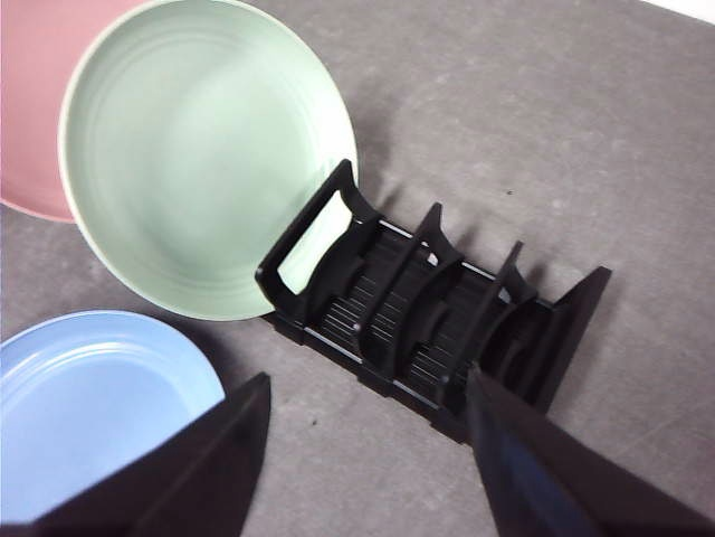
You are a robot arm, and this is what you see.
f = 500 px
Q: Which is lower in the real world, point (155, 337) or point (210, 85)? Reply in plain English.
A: Point (155, 337) is lower.
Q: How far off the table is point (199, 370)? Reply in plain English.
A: It's 2.5 cm up.
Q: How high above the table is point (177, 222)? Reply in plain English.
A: It's 7.5 cm up.
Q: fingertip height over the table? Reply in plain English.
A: The tips are 22.2 cm up.
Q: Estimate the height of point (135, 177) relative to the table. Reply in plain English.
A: It's 10.4 cm up.
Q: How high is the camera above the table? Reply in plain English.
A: It's 34.5 cm up.
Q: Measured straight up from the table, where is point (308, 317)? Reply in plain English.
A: It's 2.1 cm up.
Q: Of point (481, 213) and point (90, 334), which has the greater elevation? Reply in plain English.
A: It's point (90, 334).
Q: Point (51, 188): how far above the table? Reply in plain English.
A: Its height is 5.5 cm.
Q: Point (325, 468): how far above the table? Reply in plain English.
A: Its height is 0.0 cm.
